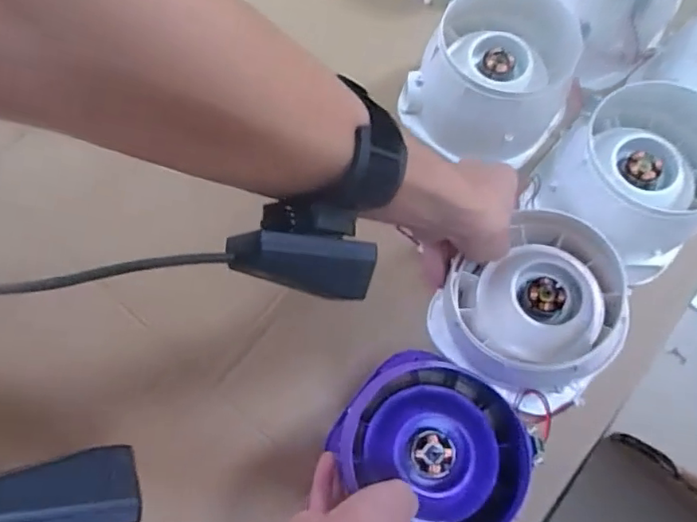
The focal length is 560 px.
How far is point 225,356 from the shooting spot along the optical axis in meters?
0.475

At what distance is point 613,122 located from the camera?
1.606ft

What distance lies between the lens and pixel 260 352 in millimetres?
478

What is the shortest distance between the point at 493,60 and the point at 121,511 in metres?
0.437

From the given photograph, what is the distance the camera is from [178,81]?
0.559 feet

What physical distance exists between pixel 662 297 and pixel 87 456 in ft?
1.534

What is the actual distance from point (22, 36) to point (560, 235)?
15.86 inches

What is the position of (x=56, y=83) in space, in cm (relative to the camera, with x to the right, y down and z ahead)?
(-8.6, -5.2, 16.0)

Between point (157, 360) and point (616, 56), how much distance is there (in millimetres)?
489

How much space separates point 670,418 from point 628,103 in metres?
0.333

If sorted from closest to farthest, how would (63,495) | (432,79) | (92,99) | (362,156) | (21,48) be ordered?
1. (21,48)
2. (92,99)
3. (63,495)
4. (362,156)
5. (432,79)

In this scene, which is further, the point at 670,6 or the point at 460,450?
the point at 670,6

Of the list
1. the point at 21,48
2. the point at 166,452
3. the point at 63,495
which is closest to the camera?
the point at 21,48

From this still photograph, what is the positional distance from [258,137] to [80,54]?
0.216ft

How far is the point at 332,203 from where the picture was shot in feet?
0.858

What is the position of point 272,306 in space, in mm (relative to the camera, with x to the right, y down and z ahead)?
(-68, 41, 491)

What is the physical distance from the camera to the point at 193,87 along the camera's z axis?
174 millimetres

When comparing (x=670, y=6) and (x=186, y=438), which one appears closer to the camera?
(x=186, y=438)

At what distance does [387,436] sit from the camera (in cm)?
40.5

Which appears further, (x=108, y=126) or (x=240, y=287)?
(x=240, y=287)

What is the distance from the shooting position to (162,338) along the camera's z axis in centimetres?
47.2

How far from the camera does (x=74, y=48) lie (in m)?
0.149

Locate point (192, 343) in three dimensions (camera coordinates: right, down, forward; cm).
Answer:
(-13.5, 7.1, 47.5)
